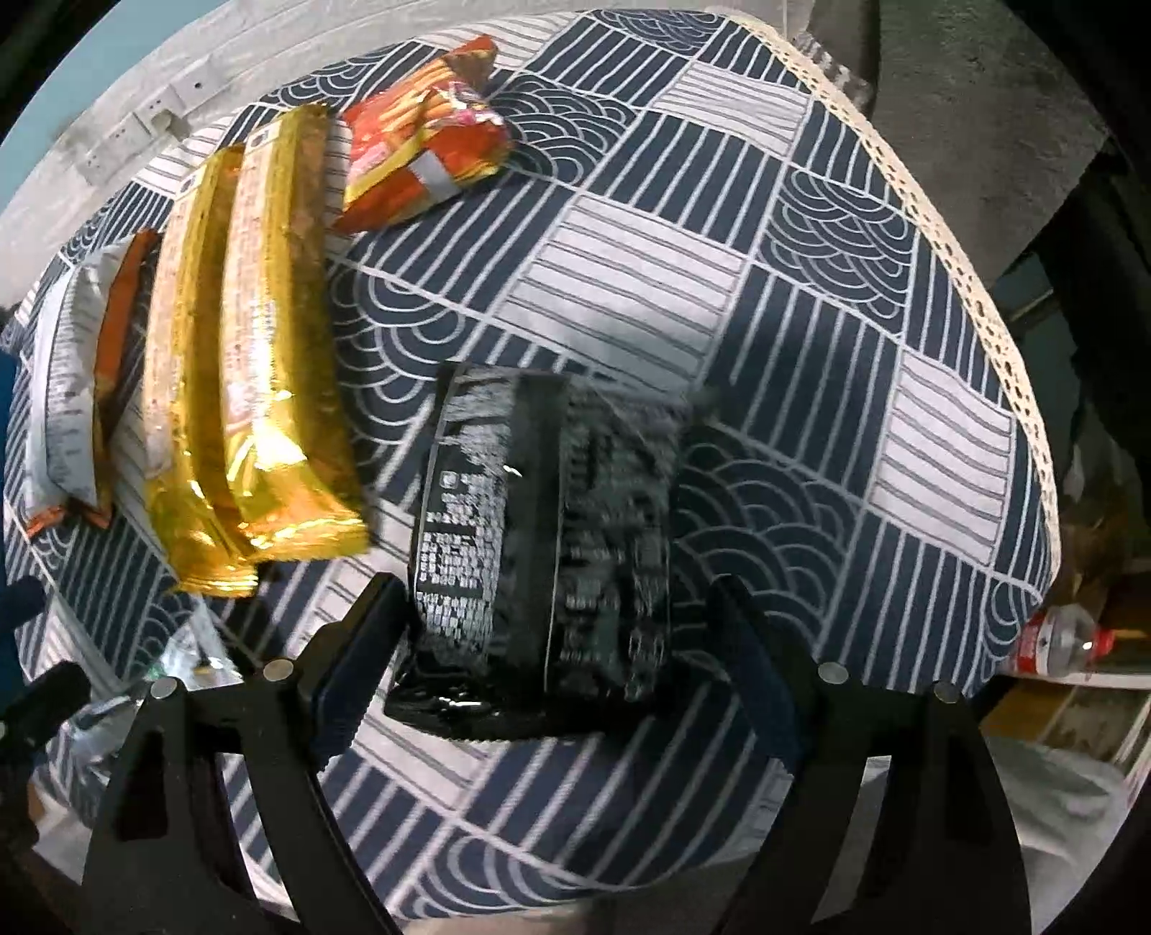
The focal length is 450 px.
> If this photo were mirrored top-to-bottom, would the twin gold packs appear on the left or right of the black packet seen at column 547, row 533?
left
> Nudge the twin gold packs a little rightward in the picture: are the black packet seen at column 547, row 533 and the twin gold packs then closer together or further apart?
closer together
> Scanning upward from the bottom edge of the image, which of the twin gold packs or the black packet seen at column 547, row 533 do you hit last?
the twin gold packs
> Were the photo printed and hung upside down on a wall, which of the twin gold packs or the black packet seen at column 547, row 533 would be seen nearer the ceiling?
the black packet
